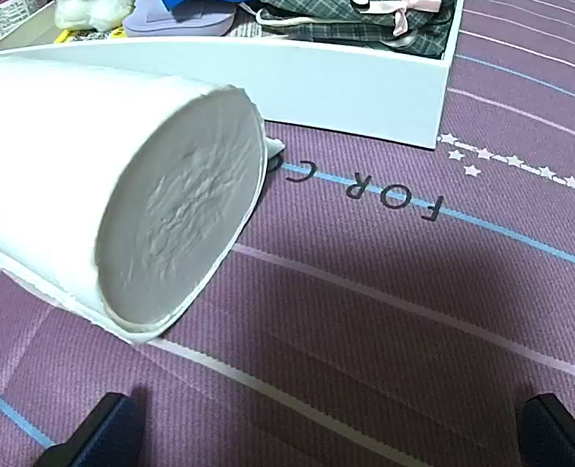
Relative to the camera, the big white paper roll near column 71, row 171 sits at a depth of 9.6 centimetres.
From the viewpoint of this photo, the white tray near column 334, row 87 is 16.5 centimetres away.
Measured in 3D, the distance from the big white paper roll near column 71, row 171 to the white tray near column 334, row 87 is 10.5 centimetres.
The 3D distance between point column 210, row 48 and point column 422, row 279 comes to 12.1 centimetres.
